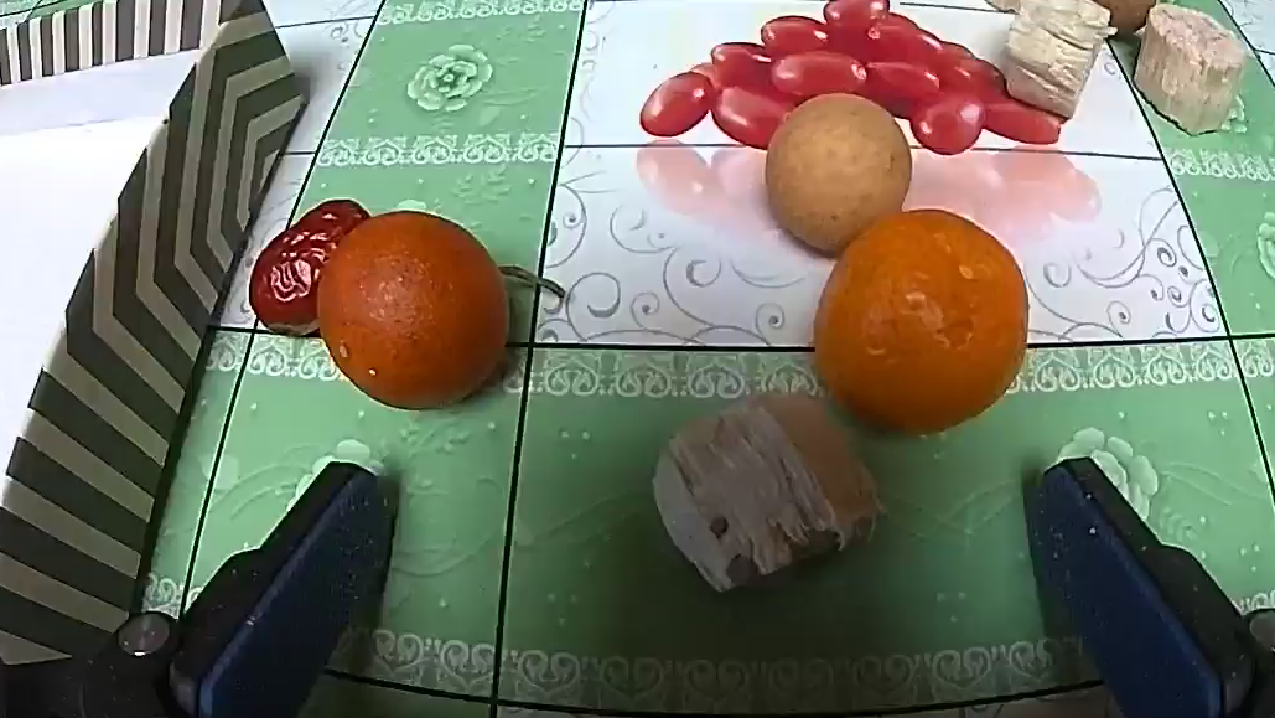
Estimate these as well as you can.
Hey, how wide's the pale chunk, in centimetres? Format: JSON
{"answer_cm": 2.7}
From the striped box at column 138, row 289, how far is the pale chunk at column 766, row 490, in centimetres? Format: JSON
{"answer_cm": 11.2}
